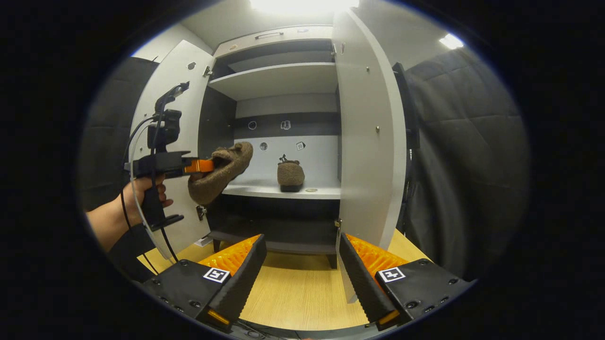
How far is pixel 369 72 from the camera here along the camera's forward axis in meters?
0.133

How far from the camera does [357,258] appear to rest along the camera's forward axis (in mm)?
92

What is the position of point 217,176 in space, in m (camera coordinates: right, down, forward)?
(-0.208, 0.007, 0.321)

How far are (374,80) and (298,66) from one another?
38.3cm

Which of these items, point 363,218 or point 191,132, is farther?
point 191,132

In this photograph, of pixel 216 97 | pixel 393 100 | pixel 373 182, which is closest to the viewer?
pixel 393 100

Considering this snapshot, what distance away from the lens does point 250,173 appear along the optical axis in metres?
0.702

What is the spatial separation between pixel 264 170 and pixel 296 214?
274mm

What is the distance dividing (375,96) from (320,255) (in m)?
0.595

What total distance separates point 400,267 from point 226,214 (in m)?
0.684

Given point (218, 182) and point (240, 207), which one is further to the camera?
point (240, 207)

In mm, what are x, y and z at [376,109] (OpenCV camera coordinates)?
(82, -82, 142)

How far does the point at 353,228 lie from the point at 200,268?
0.810ft

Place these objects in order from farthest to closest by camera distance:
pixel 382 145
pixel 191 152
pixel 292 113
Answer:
pixel 292 113 → pixel 191 152 → pixel 382 145

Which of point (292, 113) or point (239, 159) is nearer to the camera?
point (239, 159)

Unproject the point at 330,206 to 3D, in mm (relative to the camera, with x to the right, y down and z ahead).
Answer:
(126, 174, 683)

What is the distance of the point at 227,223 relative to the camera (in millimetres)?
543

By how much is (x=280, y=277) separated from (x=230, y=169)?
413 millimetres

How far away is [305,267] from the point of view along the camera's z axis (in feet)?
1.438

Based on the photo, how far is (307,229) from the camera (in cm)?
52.3

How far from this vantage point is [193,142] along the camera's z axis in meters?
0.396

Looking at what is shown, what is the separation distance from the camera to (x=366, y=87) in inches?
6.24

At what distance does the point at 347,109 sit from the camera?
286mm
